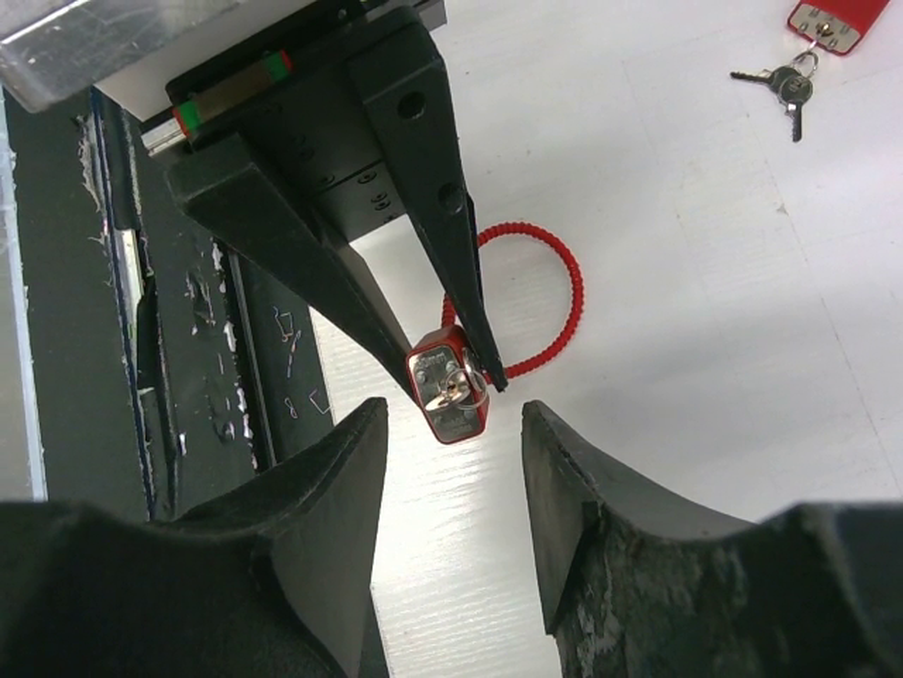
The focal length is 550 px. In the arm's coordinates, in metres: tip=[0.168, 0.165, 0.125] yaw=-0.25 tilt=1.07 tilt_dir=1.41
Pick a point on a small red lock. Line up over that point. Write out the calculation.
Small red lock: pixel (446, 377)
Spot straight below the gripper: (494, 430)
Gap right in the picture: about -0.005 m
Gap up in the picture: about 0.012 m
Picture right, in the arm's axes = (cos(yaw), sin(yaw)) = (cos(-0.25), sin(-0.25)) = (0.969, -0.247)
Picture up, in the arm's axes = (-sin(yaw), cos(yaw)) = (0.247, 0.969)
Move = gap right * picture right + gap up * picture up = -0.005 * (0.969, -0.247) + 0.012 * (0.247, 0.969) = (-0.002, 0.013) m
Target = tip + move = (0.168, 0.165) + (-0.002, 0.013) = (0.166, 0.178) m
Length of the move = sqrt((-0.002)^2 + 0.013^2) = 0.013 m
Lined up already (within 0.02 m)? 0.013 < 0.02, so yes
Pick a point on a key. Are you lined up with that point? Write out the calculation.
Key: pixel (797, 91)
Spot straight below the gripper: (494, 430)
Gap right in the picture: about 0.150 m
Gap up in the picture: about 0.160 m
Picture right, in the arm's axes = (cos(yaw), sin(yaw)) = (cos(-0.25), sin(-0.25)) = (0.969, -0.247)
Picture up, in the arm's axes = (-sin(yaw), cos(yaw)) = (0.247, 0.969)
Move = gap right * picture right + gap up * picture up = 0.150 * (0.969, -0.247) + 0.160 * (0.247, 0.969) = (0.185, 0.118) m
Target = tip + move = (0.168, 0.165) + (0.185, 0.118) = (0.353, 0.283) m
Length of the move = sqrt(0.185^2 + 0.118^2) = 0.219 m
Lined up (within 0.02 m)? 0.219 >= 0.02, so no
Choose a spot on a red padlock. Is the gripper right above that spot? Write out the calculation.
Red padlock: pixel (835, 24)
Spot straight below the gripper: (494, 430)
Gap right in the picture: about 0.164 m
Gap up in the picture: about 0.185 m
Picture right, in the arm's axes = (cos(yaw), sin(yaw)) = (cos(-0.25), sin(-0.25)) = (0.969, -0.247)
Picture up, in the arm's axes = (-sin(yaw), cos(yaw)) = (0.247, 0.969)
Move = gap right * picture right + gap up * picture up = 0.164 * (0.969, -0.247) + 0.185 * (0.247, 0.969) = (0.205, 0.139) m
Target = tip + move = (0.168, 0.165) + (0.205, 0.139) = (0.373, 0.304) m
Length of the move = sqrt(0.205^2 + 0.139^2) = 0.248 m
Lined up (within 0.02 m)? 0.248 >= 0.02, so no
